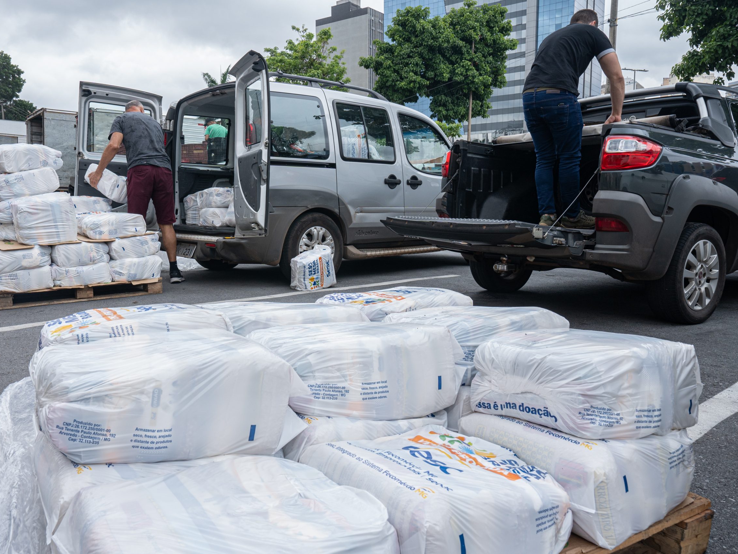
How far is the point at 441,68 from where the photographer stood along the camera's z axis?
25071mm

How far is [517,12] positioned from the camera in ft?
256

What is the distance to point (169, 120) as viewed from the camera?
7.34 m

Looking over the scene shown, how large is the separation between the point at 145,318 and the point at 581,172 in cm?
444

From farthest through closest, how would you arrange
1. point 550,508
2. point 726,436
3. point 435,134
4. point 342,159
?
point 435,134, point 342,159, point 726,436, point 550,508

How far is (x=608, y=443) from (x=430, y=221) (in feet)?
10.2

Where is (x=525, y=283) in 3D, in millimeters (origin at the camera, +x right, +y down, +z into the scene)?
(1699, 74, 6443)

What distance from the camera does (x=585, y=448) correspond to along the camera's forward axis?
1.61 m

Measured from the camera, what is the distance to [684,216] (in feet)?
13.7

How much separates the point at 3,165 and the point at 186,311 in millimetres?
4240

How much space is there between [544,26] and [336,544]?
87.4 meters

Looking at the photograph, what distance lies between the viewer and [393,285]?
251 inches

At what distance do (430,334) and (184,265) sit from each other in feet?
20.7

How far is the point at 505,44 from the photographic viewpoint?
1022 inches

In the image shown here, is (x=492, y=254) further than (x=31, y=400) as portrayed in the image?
Yes

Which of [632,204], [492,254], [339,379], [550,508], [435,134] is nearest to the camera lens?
[550,508]

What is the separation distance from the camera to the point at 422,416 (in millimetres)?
1924

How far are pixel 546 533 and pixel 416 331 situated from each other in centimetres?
72

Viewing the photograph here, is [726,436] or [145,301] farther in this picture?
[145,301]

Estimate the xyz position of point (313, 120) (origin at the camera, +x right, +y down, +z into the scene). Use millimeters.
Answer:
(-592, -1659, 6281)

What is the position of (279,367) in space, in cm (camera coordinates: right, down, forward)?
(-24, 24, 160)

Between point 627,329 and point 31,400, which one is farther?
point 627,329

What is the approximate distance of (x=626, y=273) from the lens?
4.22 meters
